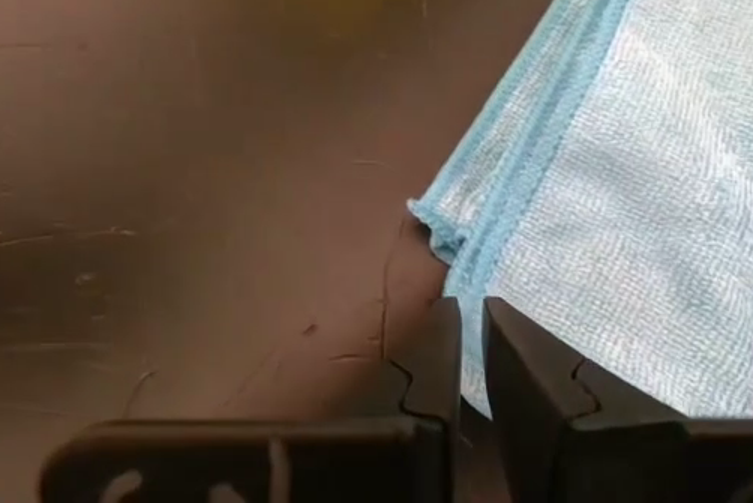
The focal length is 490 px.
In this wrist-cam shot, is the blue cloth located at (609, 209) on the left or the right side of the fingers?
right

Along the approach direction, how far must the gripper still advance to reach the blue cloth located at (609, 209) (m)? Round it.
0.06

